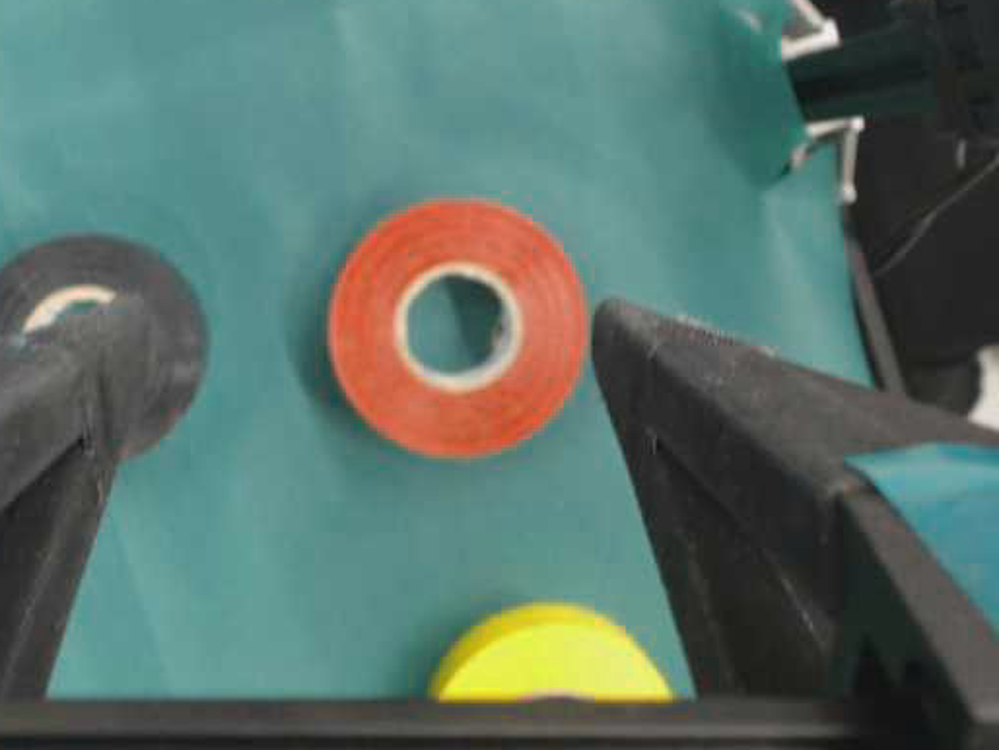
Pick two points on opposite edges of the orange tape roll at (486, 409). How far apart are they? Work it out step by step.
True size ≈ 7.5 cm
Opposite edges: (458, 201), (458, 457)
Size in pixels = 457 - 201 = 256 px
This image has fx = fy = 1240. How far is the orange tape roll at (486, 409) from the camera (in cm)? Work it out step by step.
Distance = focal length * true size / size in pixels = 1240 * 7.5 / 256 = 36.3 cm
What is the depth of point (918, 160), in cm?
36.8
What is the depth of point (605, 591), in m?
0.382
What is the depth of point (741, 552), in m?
0.133
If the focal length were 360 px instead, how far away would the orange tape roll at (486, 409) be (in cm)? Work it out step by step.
Distance = focal length * true size / size in pixels = 360 * 7.5 / 256 = 10.5 cm
